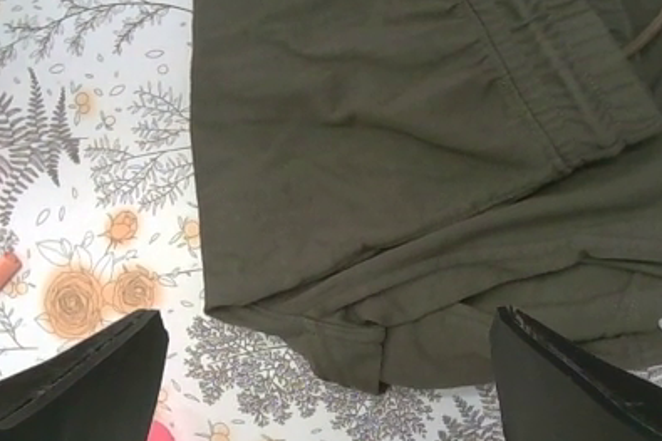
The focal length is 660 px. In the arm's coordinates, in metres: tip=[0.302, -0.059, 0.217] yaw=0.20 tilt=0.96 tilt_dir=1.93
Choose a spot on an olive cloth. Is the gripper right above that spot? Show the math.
Olive cloth: pixel (434, 143)
Going straight down, the gripper lands at: (415, 302)
Gap right in the image ≈ 0.012 m
Gap up in the image ≈ 0.077 m
Image right, in the arm's axes = (cos(yaw), sin(yaw)) = (cos(0.20), sin(0.20)) = (0.980, 0.199)
Image up, in the arm's axes = (-sin(yaw), cos(yaw)) = (-0.199, 0.980)
Move = gap right * image right + gap up * image up = 0.012 * (0.980, 0.199) + 0.077 * (-0.199, 0.980) = (-0.004, 0.078) m
New position = tip + move = (0.302, -0.059) + (-0.004, 0.078) = (0.298, 0.019) m
Length of the move = sqrt((-0.004)^2 + 0.078^2) = 0.078 m
Lined up (within 0.02 m)? 0.078 >= 0.02, so no
